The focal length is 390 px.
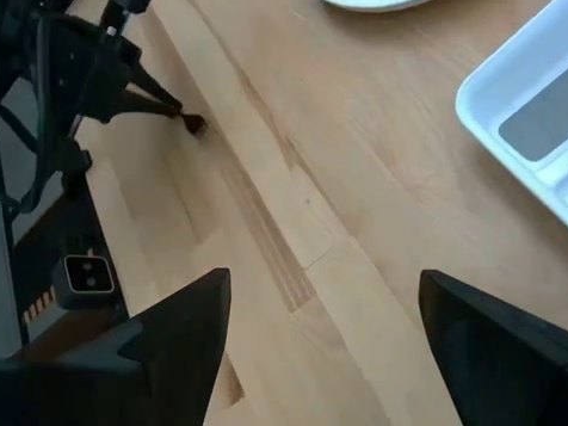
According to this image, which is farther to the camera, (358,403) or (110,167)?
(110,167)

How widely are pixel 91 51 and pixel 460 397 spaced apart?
295 mm

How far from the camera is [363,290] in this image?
0.856 ft

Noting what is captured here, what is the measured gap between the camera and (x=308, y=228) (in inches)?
11.52

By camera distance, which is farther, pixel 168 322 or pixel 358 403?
pixel 358 403

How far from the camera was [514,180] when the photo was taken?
8.86 inches

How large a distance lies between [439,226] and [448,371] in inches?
6.59

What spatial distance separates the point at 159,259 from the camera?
0.372m

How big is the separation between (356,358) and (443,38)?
0.227 meters

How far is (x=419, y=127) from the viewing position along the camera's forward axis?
0.261 m

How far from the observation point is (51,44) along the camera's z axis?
268 mm

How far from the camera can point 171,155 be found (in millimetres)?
389

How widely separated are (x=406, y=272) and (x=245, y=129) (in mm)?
187

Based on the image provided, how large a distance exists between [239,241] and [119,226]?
0.164 metres

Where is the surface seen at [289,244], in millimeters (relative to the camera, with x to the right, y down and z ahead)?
(4, 24, 299)

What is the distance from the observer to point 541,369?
0.061m

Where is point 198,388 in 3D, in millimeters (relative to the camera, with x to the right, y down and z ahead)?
(-18, 37, 80)

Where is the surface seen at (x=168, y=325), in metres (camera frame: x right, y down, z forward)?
(-0.021, 0.020, 0.070)

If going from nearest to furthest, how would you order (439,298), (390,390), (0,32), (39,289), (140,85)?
(439,298) → (390,390) → (0,32) → (140,85) → (39,289)

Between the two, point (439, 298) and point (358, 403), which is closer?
point (439, 298)

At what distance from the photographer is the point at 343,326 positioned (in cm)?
26.4

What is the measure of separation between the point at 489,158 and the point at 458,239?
5.4 cm

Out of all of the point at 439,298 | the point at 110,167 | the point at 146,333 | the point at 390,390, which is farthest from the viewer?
the point at 110,167
